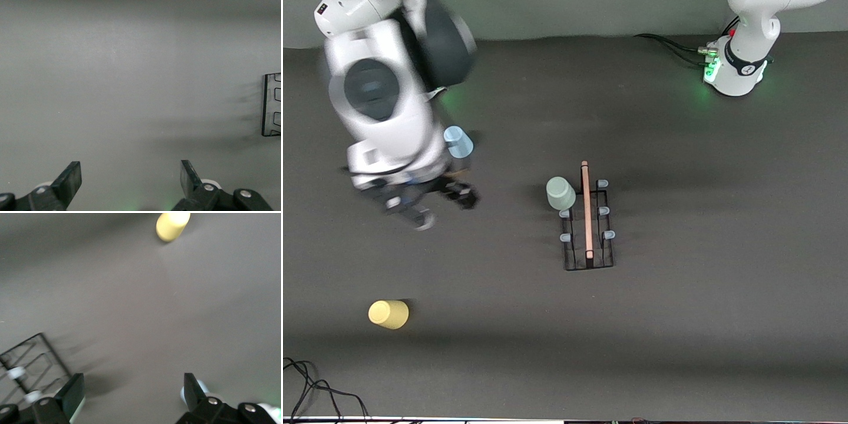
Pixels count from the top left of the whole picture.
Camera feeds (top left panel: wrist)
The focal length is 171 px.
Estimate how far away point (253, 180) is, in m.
0.657
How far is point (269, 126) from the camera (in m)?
0.617
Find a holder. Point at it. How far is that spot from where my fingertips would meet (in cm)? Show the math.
Where the fingertips would meet: at (131, 171), depth ≈ 16.4 cm
Holder: at (271, 105), depth ≈ 60.3 cm
Forward = object depth − fingertip depth = 60.3 − 16.4 = 43.9 cm
Right of the fingertips ≈ 47.4 cm
Down from the fingertips ≈ -6.8 cm
Total distance = √(forward² + right² + down²) = √(43.9² + 47.4² + (-6.8)²) = 65.0 cm
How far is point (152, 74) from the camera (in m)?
0.595
